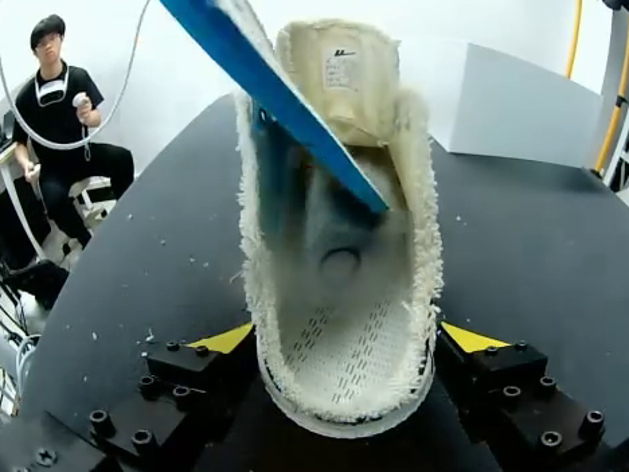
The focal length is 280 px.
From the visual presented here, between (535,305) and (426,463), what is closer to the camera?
(426,463)

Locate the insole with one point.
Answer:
(221, 31)

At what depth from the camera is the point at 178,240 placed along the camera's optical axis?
193 mm

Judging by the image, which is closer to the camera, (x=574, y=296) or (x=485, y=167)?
(x=574, y=296)

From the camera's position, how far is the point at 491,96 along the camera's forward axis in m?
0.257

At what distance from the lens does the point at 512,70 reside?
0.753 ft

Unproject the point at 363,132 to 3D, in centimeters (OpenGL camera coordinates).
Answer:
(3.2, 7.0, -18.2)

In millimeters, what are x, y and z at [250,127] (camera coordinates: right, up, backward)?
(-27, 45, -110)

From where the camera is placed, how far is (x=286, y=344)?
11.6 centimetres

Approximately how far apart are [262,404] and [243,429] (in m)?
0.015

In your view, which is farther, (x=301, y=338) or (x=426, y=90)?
(x=426, y=90)

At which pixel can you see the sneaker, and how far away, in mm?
[344, 125], 185 mm

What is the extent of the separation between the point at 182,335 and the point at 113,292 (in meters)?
0.069

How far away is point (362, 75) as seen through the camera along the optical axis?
0.156 metres

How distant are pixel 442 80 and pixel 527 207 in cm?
19.6

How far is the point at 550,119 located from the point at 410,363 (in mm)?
397

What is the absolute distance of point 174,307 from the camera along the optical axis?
0.484 feet

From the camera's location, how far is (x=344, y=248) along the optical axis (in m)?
0.165

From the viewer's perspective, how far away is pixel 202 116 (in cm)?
45.7
